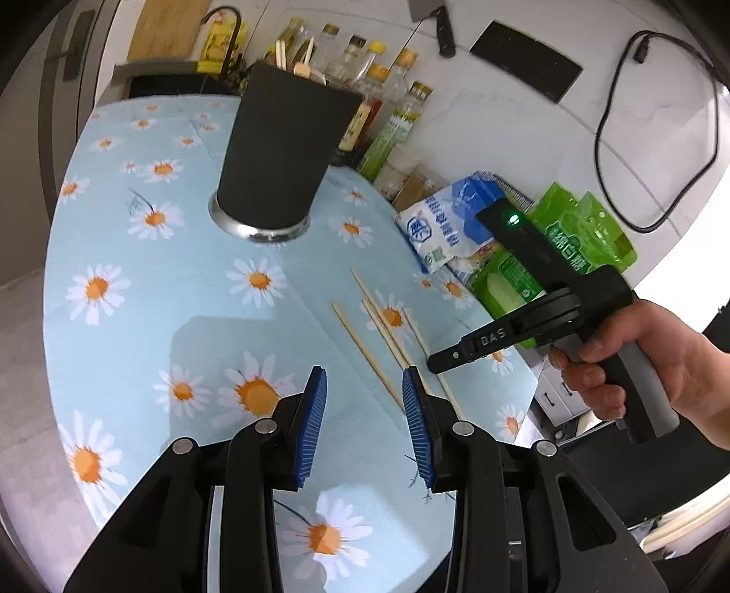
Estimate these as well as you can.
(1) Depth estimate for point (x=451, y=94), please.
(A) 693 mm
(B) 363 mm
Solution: (B) 363 mm
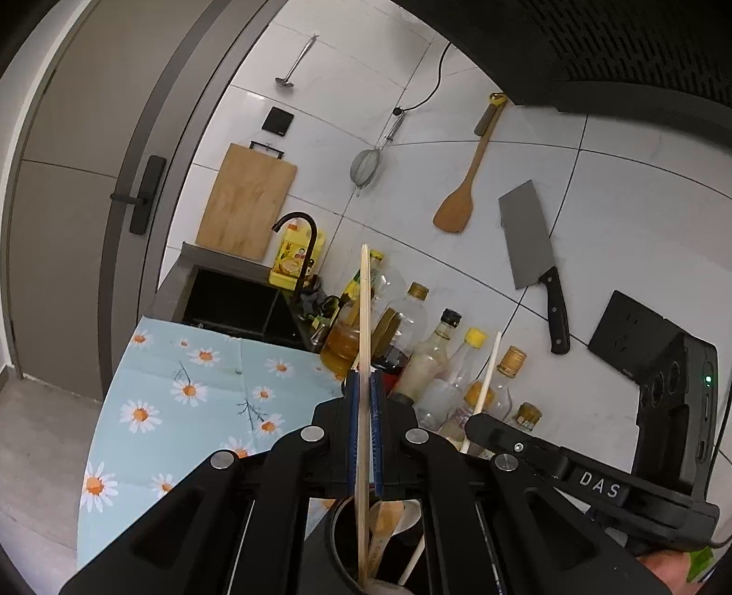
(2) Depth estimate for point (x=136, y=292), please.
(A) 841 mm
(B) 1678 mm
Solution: (A) 841 mm
